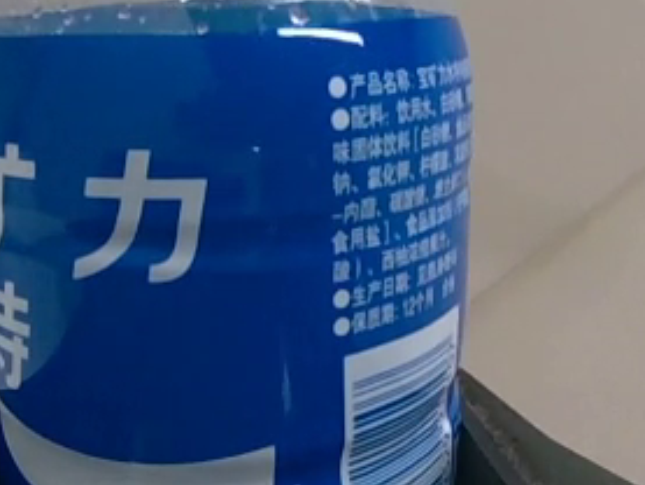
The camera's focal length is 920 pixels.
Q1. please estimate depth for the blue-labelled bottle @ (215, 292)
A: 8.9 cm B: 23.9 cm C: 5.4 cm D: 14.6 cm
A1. A

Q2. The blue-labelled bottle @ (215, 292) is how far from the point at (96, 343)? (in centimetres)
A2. 1.4 cm

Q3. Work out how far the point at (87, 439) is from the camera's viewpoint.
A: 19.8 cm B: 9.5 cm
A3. B

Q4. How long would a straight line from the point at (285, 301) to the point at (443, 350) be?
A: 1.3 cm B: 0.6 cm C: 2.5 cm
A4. C

